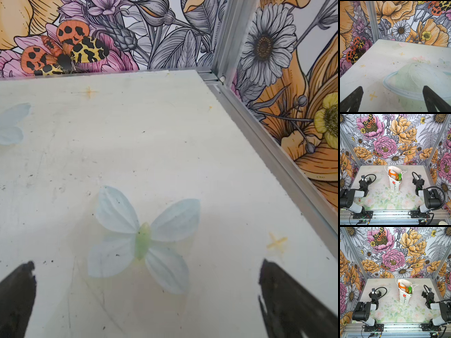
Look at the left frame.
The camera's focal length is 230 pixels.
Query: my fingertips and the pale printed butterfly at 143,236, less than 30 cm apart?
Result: Yes.
